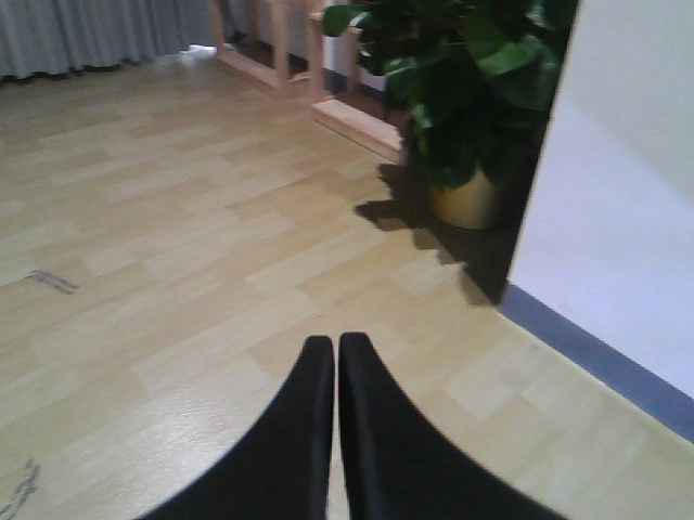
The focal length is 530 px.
- I need to know: is the spot at pixel (602, 314) nearer the camera than the spot at pixel (140, 161) is?
- yes
- How far is the spot at pixel (685, 424) located from the spot at pixel (111, 225) in feet? No need to be exact.
- 5 ft
- Give me the depth of the spot at pixel (418, 326). Answer in feet. No need to be exact.
- 5 ft
